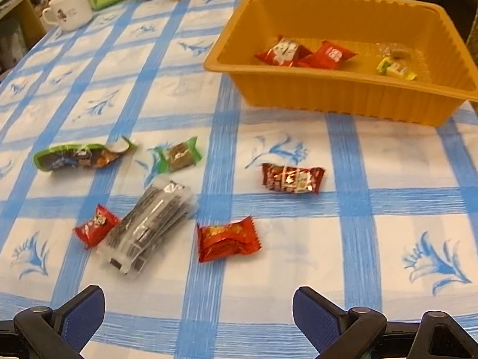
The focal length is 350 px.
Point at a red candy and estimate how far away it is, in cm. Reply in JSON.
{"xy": [226, 239], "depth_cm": 25.6}
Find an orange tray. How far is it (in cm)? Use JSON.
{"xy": [347, 99], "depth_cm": 30.2}
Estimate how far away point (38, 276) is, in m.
0.297
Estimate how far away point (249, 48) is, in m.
0.383
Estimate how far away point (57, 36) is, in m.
0.691
